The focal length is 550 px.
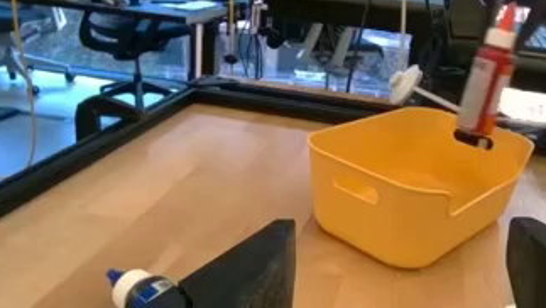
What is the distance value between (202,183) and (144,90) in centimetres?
274.8

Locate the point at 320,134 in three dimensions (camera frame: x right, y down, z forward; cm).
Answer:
(4.4, -1.8, 49.1)

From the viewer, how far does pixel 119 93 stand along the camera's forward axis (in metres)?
3.20

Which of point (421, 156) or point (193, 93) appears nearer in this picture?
point (421, 156)

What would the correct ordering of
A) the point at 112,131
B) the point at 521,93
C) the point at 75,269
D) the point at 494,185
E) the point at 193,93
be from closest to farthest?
the point at 75,269, the point at 494,185, the point at 112,131, the point at 193,93, the point at 521,93

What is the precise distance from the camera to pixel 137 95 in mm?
3130

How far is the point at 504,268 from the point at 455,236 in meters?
0.05

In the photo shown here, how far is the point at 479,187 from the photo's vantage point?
1.791ft

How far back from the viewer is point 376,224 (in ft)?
1.40

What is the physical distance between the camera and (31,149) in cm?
265.7

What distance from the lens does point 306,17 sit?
108.6 centimetres

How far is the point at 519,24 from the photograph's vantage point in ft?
1.57

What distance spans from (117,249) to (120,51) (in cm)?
257.9

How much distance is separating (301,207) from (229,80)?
0.40 meters

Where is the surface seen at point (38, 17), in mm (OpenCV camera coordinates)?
(-1470, -863, 3634)

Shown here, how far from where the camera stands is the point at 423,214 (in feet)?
1.32

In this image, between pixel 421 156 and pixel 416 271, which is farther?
pixel 421 156

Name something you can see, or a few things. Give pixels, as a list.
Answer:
- bowl (414, 180)
